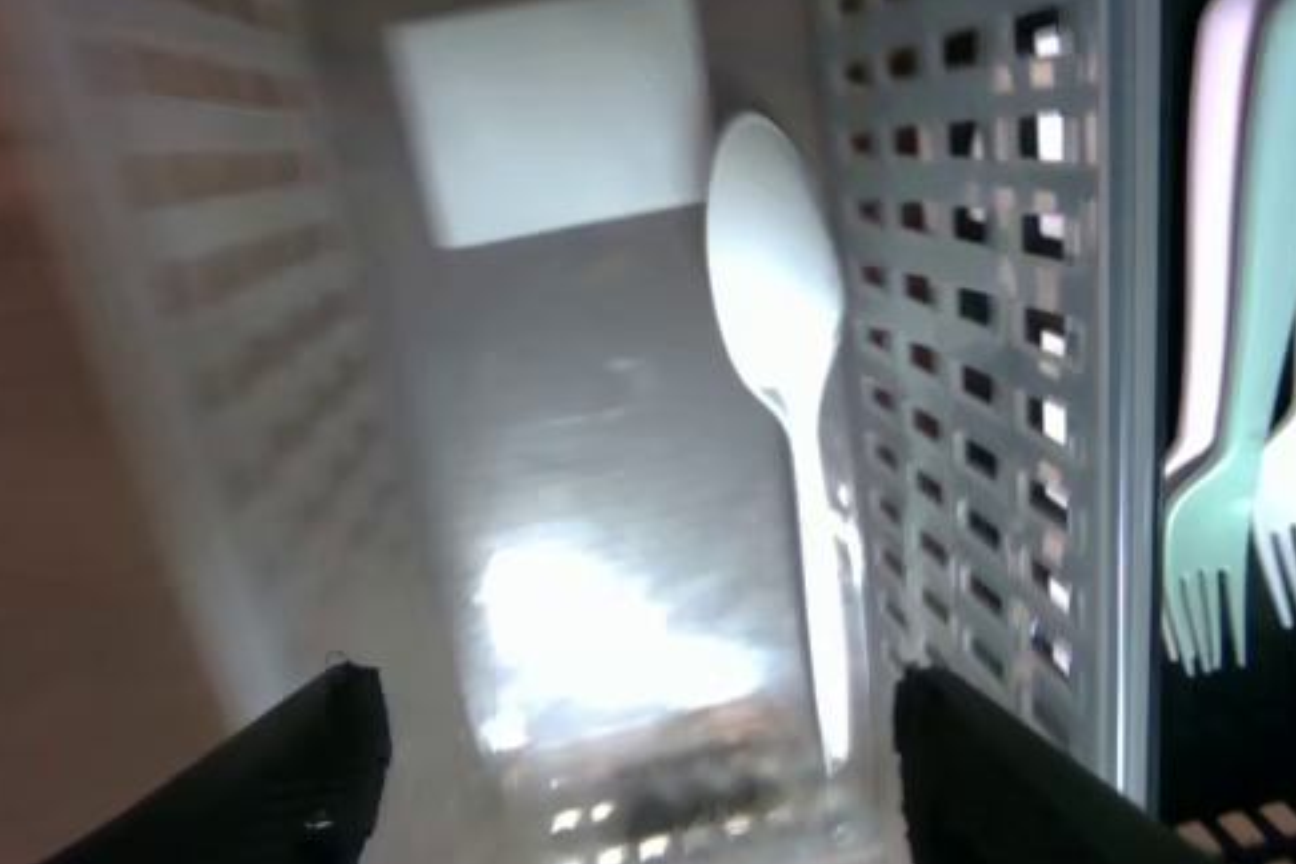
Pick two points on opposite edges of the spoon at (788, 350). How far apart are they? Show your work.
Physical span: about 13.3 cm
Edge pixels: (742, 117), (847, 640)
Span in pixels = sqrt((847 - 742)^2 + (640 - 117)^2) = 533 px
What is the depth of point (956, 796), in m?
0.077
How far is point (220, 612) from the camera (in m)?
0.206
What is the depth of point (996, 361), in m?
0.144
